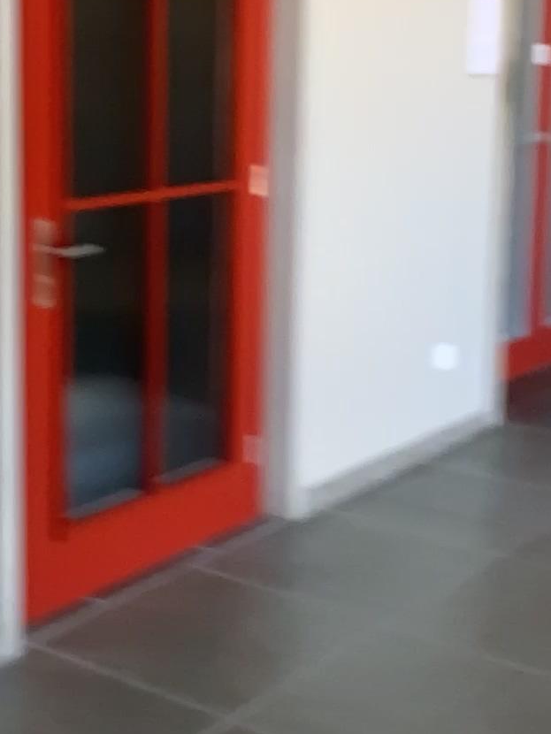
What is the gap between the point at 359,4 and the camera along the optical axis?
14.7ft

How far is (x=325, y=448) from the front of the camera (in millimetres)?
4714

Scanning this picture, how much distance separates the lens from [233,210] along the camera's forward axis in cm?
449

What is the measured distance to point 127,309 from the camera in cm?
430

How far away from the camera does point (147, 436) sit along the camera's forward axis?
4.37m

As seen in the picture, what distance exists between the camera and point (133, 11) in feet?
13.4

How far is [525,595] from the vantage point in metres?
4.11

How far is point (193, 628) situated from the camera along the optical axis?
383 cm

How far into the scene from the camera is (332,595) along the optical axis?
4081 millimetres
